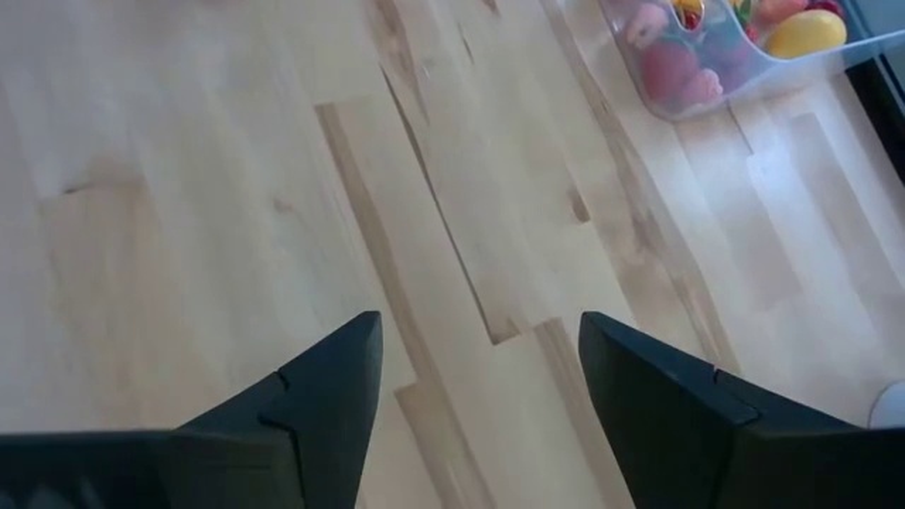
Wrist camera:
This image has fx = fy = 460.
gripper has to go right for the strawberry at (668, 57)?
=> Yes
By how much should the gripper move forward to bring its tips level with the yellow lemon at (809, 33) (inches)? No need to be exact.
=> 9
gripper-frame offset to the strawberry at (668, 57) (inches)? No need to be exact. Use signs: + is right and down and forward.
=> [5, -3, 8]
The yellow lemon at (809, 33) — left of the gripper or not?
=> No
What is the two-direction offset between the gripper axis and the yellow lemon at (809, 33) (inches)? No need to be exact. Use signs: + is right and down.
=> [9, -3]
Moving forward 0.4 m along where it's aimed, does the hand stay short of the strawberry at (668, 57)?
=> No
